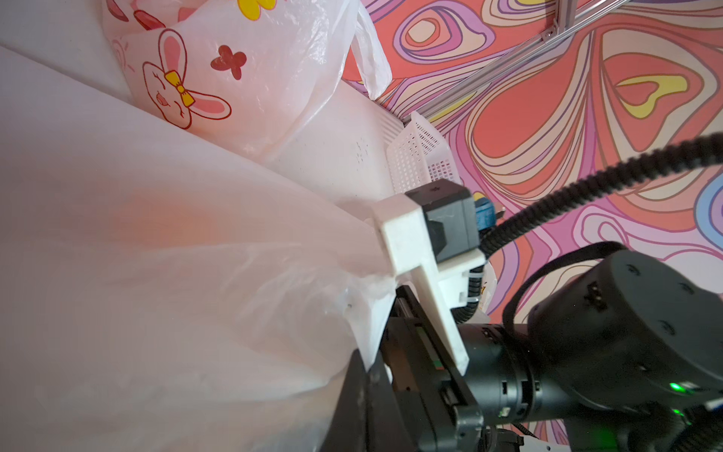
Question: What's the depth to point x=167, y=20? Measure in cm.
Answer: About 20.2 cm from the camera.

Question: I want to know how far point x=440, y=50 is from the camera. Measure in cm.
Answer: About 63.0 cm.

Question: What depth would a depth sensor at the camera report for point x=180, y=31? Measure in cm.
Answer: Estimated at 19.1 cm.

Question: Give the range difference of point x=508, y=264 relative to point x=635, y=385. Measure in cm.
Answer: Around 57.5 cm, I think.

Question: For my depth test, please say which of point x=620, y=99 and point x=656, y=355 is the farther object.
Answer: Looks like point x=620, y=99.

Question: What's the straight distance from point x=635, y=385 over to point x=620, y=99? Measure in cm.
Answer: 73.4 cm or so.

